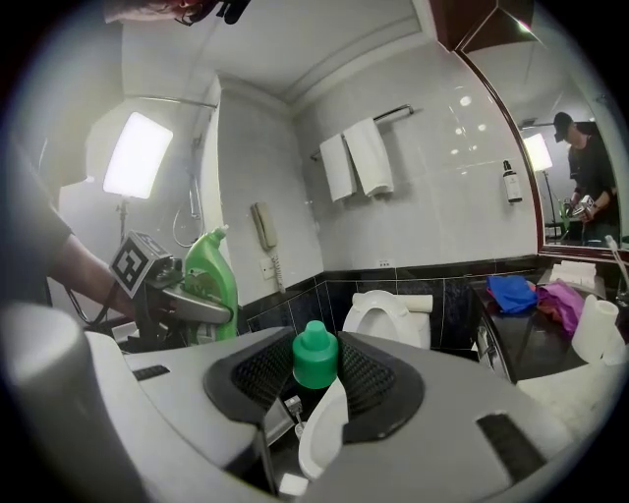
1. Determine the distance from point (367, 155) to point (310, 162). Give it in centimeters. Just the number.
45.5
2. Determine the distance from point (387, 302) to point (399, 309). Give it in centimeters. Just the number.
5.5
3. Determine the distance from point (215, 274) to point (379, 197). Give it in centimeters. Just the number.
74.7
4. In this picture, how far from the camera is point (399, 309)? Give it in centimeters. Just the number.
50.5
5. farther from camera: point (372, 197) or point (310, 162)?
point (310, 162)
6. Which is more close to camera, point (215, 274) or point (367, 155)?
point (215, 274)
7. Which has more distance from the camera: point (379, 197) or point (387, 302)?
point (379, 197)
